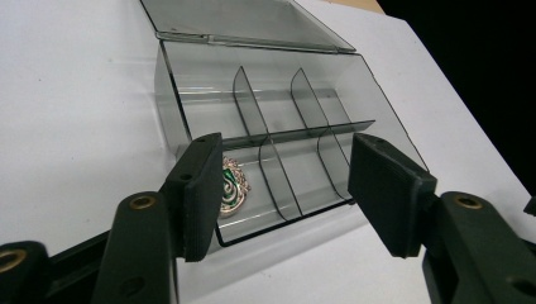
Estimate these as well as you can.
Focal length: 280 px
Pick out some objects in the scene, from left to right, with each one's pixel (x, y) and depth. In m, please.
1. green and silver brooch: [237, 188]; 0.182 m
2. clear plastic compartment box: [287, 96]; 0.251 m

